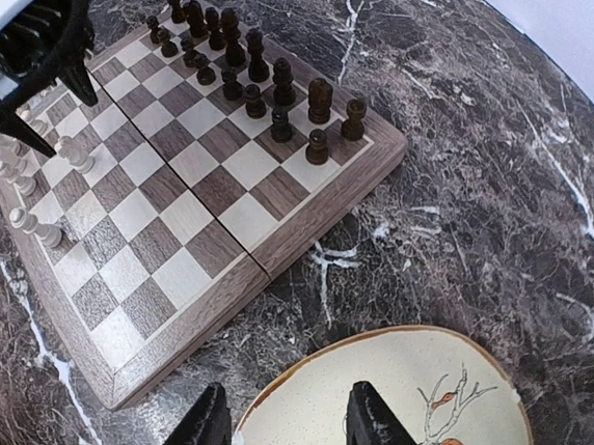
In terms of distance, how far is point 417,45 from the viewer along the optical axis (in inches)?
12.80

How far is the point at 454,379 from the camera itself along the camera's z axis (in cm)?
20.2

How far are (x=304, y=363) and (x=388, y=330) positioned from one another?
0.05m

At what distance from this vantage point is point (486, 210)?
25.9cm

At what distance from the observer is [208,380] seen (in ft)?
0.72

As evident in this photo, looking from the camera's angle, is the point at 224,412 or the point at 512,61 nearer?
the point at 224,412

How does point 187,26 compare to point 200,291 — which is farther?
point 187,26

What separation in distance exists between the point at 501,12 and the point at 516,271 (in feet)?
1.22

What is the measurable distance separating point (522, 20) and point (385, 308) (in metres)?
0.42

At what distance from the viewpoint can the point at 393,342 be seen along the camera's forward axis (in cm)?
20.5

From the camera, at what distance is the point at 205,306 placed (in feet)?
0.69

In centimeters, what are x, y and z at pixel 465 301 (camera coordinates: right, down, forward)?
(12.2, 5.7, 23.5)

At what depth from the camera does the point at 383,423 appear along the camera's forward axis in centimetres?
7.0

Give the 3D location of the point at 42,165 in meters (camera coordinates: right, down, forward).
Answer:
(-0.223, -0.050, 0.254)

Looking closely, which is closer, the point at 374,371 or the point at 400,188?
the point at 374,371

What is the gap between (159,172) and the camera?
0.25 m

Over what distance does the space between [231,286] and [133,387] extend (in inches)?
3.66

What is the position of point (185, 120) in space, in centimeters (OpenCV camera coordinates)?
(-8.7, -8.0, 26.2)

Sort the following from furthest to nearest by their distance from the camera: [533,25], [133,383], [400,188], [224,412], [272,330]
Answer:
[533,25], [400,188], [272,330], [133,383], [224,412]

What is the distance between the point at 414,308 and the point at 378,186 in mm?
96

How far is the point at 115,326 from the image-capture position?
0.21 meters

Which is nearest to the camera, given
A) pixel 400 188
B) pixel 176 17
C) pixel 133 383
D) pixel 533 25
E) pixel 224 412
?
pixel 224 412
